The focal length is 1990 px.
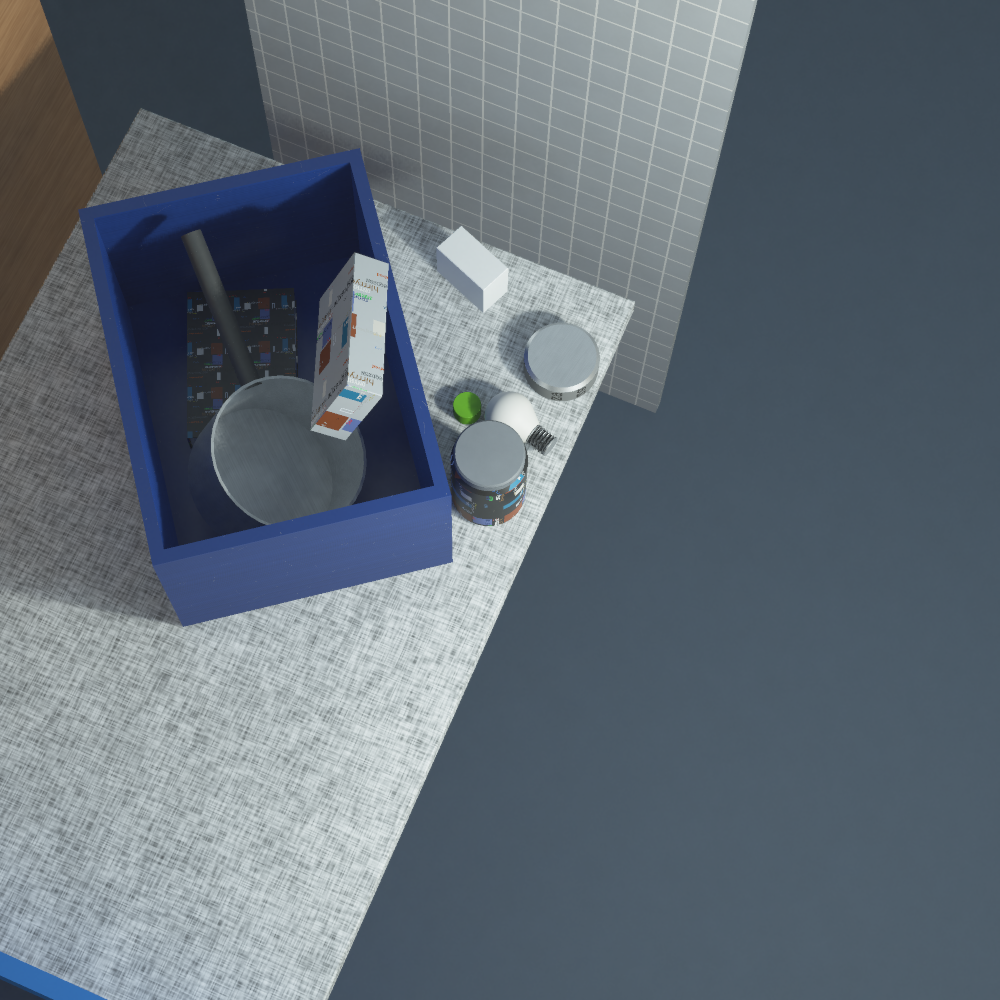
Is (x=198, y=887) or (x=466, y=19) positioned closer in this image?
(x=198, y=887)

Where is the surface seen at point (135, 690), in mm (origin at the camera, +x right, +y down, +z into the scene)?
(-389, 203, 2123)

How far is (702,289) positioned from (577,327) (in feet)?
3.749

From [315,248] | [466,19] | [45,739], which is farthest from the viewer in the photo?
[466,19]

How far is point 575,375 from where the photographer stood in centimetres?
221.3

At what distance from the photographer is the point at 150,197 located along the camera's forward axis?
6.797 ft

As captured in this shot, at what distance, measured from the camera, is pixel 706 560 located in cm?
317.8

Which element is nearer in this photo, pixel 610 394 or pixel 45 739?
pixel 45 739

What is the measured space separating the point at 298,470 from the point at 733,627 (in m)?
1.162

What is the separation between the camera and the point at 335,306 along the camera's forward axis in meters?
2.046

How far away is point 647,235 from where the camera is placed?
2.717m

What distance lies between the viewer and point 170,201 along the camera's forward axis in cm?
207.1

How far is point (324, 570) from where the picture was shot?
208.8 cm

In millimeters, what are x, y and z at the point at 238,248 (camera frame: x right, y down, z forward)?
(-290, -279, 2205)

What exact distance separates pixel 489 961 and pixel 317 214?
1.287m

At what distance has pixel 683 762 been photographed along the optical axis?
3.069 meters

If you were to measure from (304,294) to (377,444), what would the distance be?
0.666ft
